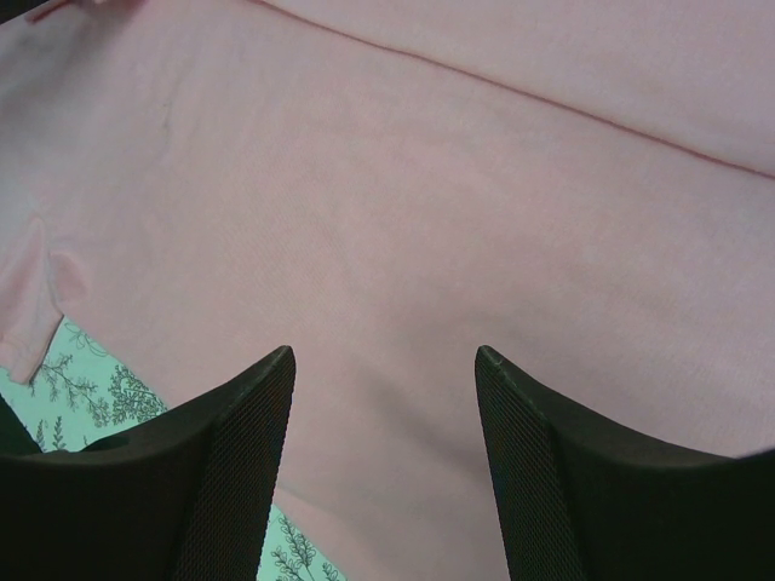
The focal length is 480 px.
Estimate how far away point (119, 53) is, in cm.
31.7
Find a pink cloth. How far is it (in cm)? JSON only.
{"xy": [237, 180], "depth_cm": 26.0}
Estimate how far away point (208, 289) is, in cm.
26.2
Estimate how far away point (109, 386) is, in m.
0.29
